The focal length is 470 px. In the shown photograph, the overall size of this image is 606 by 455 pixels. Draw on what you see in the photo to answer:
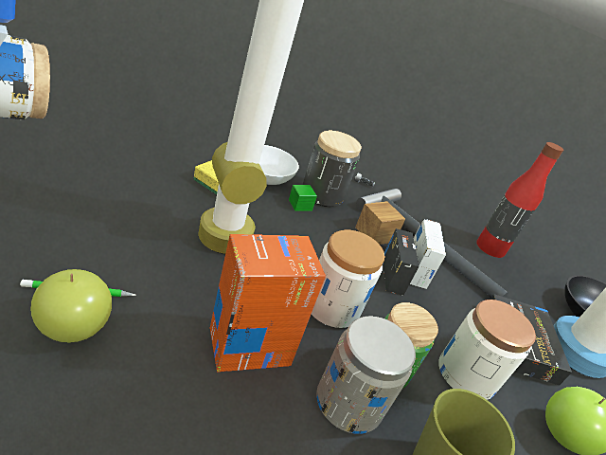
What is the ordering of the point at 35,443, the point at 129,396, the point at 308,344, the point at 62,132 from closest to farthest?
the point at 35,443
the point at 129,396
the point at 308,344
the point at 62,132

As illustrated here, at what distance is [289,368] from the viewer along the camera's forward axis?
58.8 centimetres

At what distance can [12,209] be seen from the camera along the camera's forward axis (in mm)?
685

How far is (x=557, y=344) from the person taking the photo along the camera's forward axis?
2.318 feet

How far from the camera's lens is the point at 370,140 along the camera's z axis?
1220 mm

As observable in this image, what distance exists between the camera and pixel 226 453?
0.483 metres

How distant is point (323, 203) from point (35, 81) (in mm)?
526

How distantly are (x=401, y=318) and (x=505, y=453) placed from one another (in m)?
0.172

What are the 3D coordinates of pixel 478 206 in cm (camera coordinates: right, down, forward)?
(40.3, -4.9, 108.1)

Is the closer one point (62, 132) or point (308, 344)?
point (308, 344)

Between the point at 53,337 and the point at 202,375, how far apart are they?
0.166 metres

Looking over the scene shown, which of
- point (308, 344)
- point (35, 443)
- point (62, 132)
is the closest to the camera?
point (35, 443)

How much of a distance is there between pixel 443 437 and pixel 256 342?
8.64 inches

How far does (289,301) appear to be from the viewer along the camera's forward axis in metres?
0.511

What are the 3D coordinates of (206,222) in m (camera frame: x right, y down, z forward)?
(-0.147, -0.008, 0.719)

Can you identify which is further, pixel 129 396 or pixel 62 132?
pixel 62 132

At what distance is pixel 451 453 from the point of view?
1.492 feet

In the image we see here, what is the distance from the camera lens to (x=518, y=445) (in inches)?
22.98

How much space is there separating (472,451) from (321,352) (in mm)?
208

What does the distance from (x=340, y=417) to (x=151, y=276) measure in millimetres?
316

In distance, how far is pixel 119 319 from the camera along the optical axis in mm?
580

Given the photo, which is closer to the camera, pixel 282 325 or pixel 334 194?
pixel 282 325

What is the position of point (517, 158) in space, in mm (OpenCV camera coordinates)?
(635, -203, 1396)
